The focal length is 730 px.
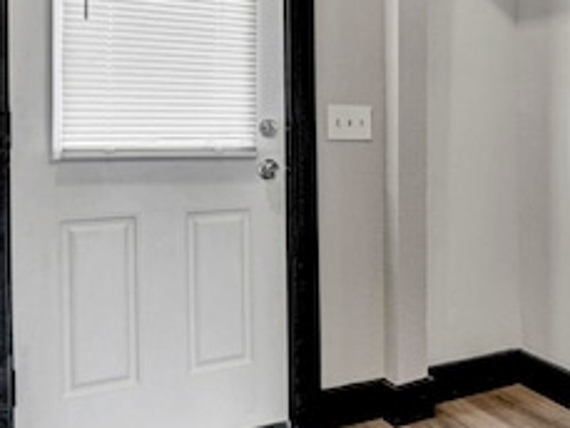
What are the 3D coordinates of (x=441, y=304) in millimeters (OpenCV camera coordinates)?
(633, 365, 2917)

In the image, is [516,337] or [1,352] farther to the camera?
[516,337]

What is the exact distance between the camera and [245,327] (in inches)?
104

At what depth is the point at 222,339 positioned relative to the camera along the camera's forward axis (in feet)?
8.59

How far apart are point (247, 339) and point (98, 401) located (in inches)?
18.6

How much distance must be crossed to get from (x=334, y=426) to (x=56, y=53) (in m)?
1.55

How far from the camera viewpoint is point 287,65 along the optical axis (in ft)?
8.47

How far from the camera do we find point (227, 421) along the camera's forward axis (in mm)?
2653

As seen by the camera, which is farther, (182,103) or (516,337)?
(516,337)

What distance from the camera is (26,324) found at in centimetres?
242

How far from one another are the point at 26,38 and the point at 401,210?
1.30m

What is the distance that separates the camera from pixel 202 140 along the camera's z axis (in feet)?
8.28

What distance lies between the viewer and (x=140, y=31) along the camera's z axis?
2.43 m

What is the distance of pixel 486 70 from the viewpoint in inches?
113

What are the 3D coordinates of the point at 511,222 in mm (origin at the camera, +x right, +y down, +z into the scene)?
(949, 42, 2969)

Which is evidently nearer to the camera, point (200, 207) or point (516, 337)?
point (200, 207)

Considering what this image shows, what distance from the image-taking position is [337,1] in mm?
2617

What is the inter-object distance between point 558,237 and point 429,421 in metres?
0.86

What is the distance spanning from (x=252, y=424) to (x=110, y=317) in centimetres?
61

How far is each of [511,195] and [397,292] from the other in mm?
685

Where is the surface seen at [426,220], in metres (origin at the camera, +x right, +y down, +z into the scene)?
(0.55, 0.02, 2.79)
